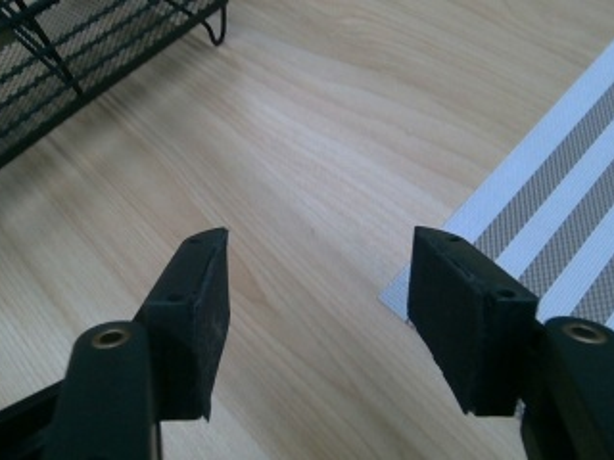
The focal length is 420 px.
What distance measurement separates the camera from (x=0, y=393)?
0.160 metres

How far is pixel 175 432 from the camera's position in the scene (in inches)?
6.04

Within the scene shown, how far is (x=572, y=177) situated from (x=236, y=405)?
0.182 metres

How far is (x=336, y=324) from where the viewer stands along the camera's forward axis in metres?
0.171

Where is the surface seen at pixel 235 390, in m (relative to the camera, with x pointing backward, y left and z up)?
(-0.160, 0.028, -0.062)

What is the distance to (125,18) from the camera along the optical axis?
0.257 m

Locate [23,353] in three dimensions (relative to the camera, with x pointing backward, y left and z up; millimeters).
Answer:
(-167, 118, -52)

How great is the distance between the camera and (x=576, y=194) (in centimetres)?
19.6

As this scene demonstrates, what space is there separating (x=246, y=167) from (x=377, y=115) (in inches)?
2.89

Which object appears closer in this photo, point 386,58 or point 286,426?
point 286,426

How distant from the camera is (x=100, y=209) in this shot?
0.645ft

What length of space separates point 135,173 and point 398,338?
14.7 centimetres

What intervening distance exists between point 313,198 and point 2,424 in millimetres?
154

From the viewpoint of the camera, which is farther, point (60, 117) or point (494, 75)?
point (494, 75)

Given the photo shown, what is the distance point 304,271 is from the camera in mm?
181

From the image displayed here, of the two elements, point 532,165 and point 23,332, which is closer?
point 23,332

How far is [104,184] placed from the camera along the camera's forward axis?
203 millimetres

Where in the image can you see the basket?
[23, 87]
